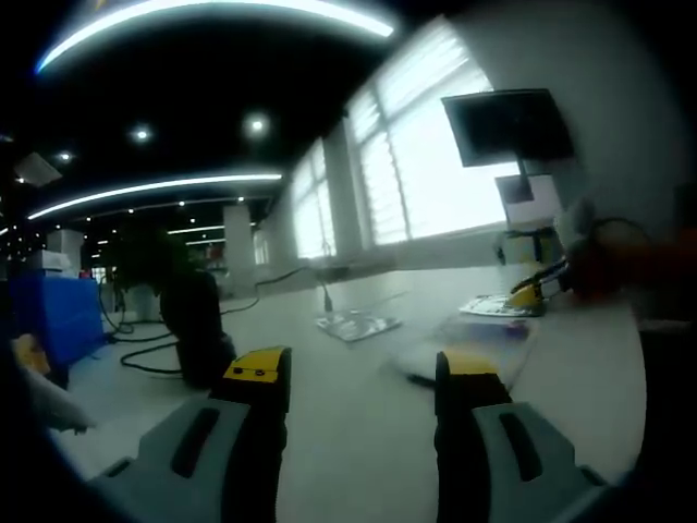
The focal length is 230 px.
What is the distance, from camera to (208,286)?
25.7 cm

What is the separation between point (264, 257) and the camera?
5161 millimetres

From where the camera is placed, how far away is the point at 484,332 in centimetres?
31.0
